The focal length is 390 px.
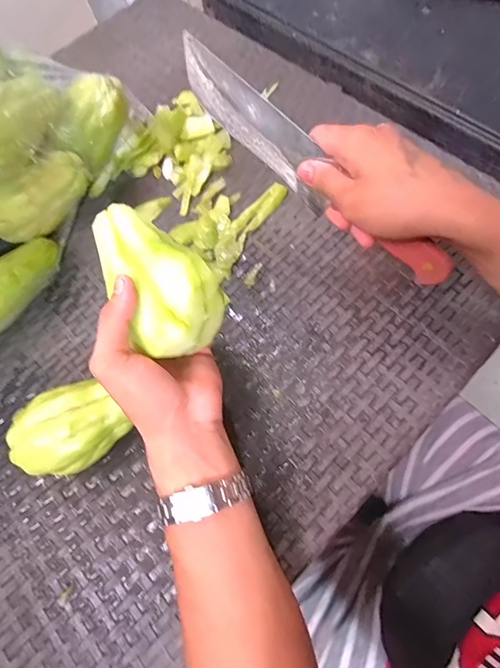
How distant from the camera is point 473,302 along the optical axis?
390 mm

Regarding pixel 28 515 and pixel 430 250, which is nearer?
pixel 430 250

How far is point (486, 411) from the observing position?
102.1 centimetres

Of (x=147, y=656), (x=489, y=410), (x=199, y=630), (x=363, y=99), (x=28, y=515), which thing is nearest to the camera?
(x=199, y=630)

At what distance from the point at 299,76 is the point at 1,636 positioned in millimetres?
687

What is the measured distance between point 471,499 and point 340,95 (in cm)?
52.8

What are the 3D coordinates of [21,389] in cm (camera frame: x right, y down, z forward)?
(-23.7, 5.8, 40.8)

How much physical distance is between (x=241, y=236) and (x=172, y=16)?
406mm

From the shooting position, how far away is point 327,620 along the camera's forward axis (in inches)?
17.30

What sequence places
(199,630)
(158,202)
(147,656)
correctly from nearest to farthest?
(199,630)
(147,656)
(158,202)

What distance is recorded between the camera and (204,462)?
279 millimetres

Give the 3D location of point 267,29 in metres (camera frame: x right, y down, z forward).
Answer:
(0.024, -0.436, 0.561)

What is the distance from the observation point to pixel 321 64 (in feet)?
1.738

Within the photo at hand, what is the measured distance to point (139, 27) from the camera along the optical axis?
0.590 m

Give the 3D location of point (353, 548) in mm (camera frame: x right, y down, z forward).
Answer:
(127, 263, 480)

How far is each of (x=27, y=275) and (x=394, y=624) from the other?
530mm

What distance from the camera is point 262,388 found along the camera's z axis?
380mm

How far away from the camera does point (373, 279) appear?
411 mm

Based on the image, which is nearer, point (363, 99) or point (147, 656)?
point (147, 656)

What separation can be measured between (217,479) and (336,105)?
1.557 feet

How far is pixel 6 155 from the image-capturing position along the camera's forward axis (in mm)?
343

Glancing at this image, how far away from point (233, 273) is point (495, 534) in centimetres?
39.5

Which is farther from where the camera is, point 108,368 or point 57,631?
point 57,631
